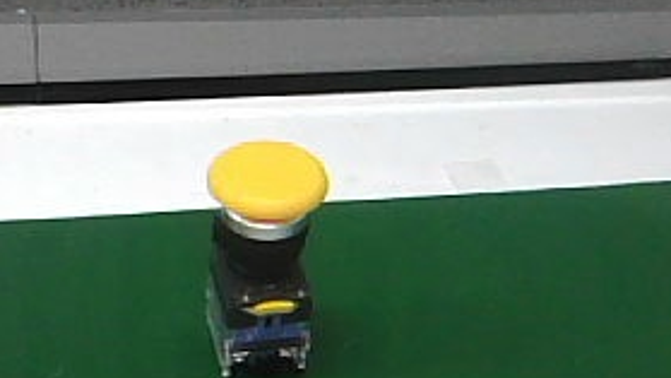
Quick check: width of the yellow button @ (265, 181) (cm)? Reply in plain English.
Edge to edge, the yellow button @ (265, 181) spans 3.8 cm.
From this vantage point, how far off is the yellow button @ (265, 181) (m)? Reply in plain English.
The estimated depth of the yellow button @ (265, 181) from the camera is 0.370 m.
